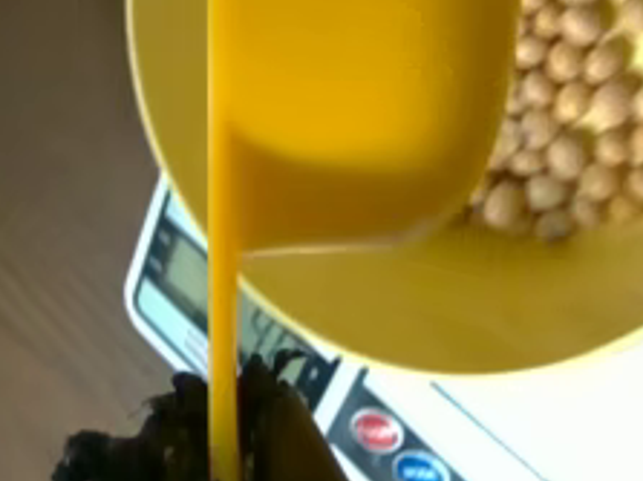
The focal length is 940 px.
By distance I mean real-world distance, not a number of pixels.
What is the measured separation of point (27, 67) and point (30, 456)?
148mm

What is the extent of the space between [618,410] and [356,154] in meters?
0.13

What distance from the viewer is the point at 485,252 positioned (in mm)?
180

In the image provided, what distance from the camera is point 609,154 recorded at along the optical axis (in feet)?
0.54

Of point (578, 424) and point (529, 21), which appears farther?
point (578, 424)

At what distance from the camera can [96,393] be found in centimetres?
32.7

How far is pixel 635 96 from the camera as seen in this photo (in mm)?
161

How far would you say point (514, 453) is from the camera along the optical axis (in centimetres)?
21.9

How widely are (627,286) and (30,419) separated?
10.32 inches

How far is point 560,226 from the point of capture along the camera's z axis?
17.4 cm

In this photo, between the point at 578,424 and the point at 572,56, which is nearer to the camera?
the point at 572,56

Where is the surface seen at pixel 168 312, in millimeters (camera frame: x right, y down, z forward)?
(-46, 21, 277)

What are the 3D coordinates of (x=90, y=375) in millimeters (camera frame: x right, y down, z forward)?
(-81, 47, 327)

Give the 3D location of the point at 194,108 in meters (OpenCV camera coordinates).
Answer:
(-0.025, -0.026, 0.182)

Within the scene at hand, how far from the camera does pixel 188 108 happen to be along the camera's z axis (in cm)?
18.1

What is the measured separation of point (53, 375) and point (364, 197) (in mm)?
269

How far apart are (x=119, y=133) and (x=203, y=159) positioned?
12.6 centimetres

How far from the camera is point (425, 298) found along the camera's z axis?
0.17 metres

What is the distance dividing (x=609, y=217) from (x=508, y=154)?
20mm

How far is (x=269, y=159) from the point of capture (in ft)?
0.30
